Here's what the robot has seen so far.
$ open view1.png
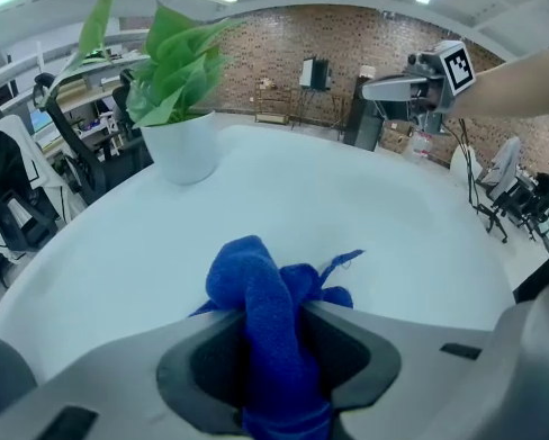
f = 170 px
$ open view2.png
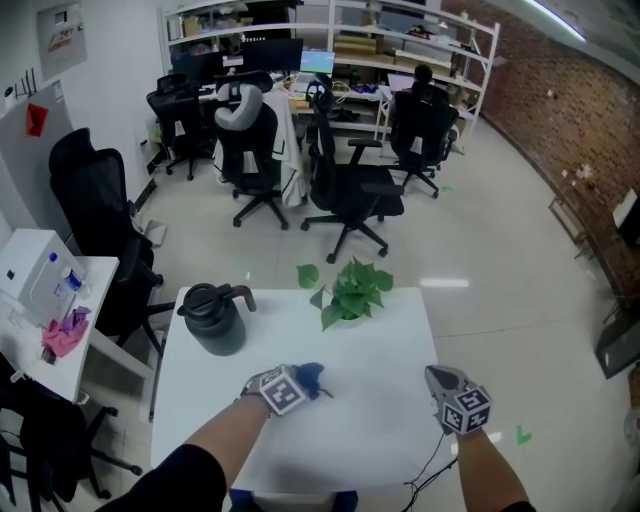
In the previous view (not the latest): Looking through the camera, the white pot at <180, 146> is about 17 cm away.
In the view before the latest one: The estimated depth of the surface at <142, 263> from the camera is 13 cm.
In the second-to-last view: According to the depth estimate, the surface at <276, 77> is 290 cm from the camera.
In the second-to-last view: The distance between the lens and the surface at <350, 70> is 234 cm.
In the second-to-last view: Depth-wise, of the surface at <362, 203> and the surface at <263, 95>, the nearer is the surface at <362, 203>.
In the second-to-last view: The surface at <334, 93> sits 272 cm from the camera.
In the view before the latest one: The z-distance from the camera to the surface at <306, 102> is 302 cm.
